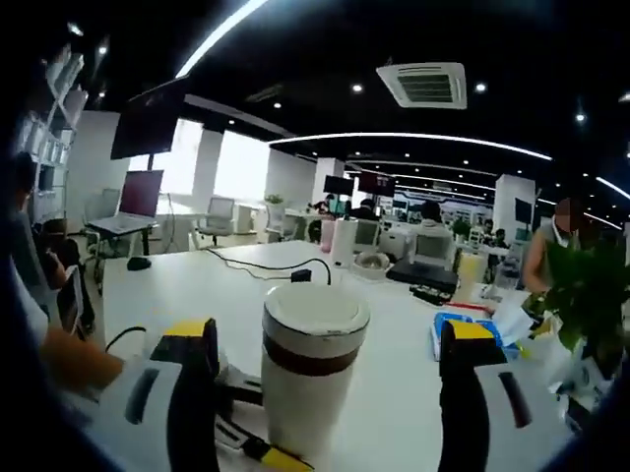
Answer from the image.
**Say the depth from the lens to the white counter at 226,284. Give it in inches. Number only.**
22.3

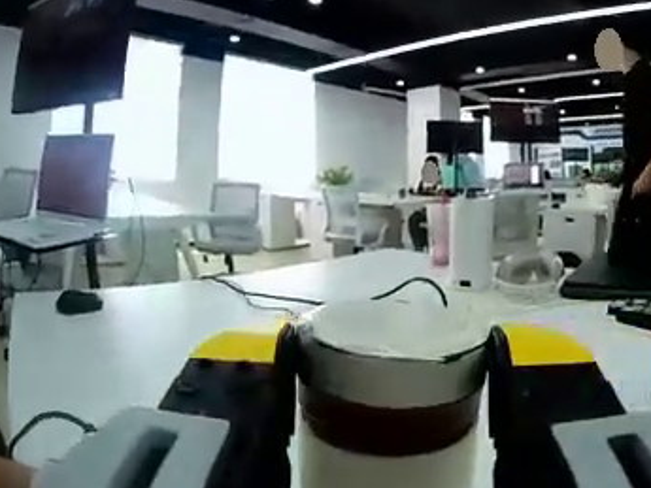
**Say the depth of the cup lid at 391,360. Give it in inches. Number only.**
3.6

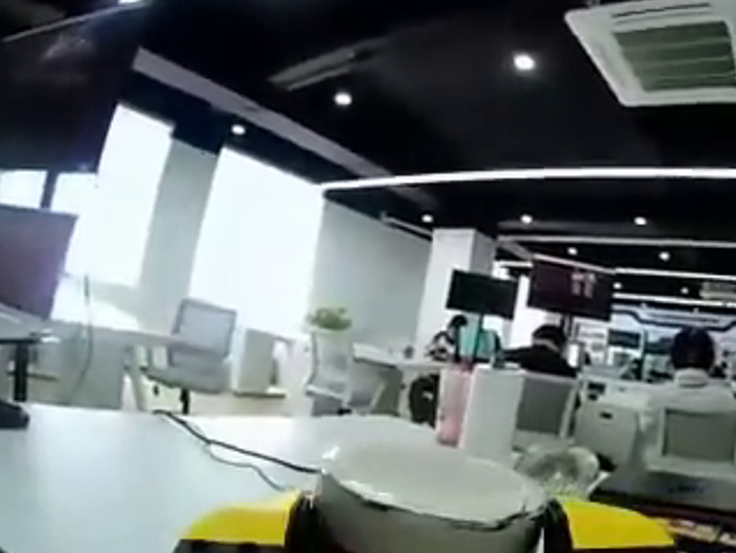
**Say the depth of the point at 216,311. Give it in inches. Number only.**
129.5

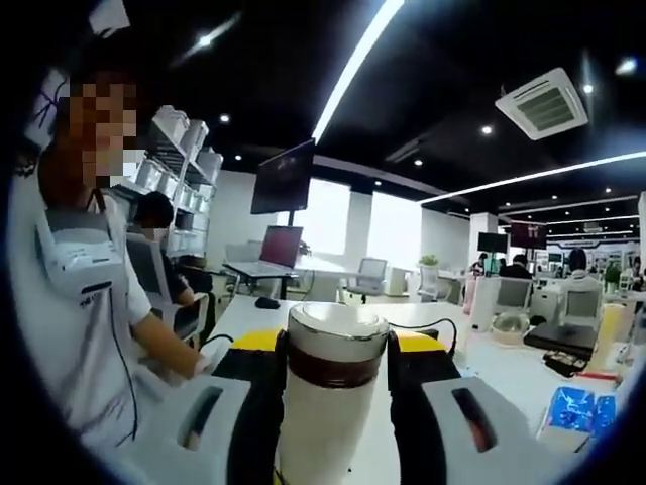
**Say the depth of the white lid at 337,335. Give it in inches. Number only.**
3.4

